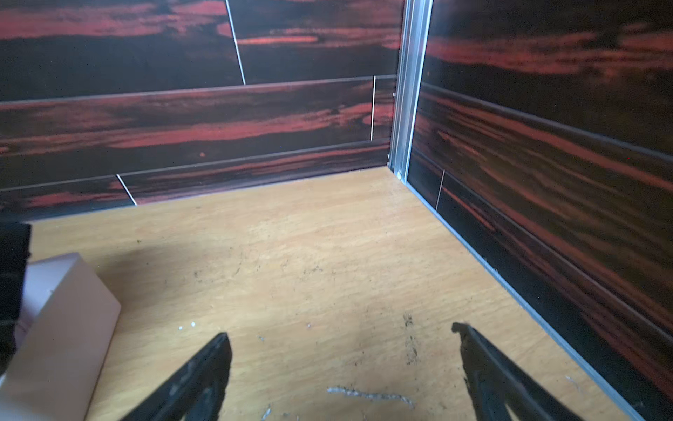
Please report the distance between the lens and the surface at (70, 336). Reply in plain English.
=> Along the camera's viewing axis, the surface at (70, 336) is 7.2 inches out.
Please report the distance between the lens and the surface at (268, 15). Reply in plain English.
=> Along the camera's viewing axis, the surface at (268, 15) is 13.9 inches out.
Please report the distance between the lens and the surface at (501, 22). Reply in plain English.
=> Along the camera's viewing axis, the surface at (501, 22) is 10.5 inches out.
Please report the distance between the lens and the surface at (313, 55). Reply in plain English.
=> Along the camera's viewing axis, the surface at (313, 55) is 15.5 inches out.
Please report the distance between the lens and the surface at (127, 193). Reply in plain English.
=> Along the camera's viewing axis, the surface at (127, 193) is 16.6 inches out.
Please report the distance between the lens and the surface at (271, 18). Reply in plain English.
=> Along the camera's viewing axis, the surface at (271, 18) is 14.0 inches out.
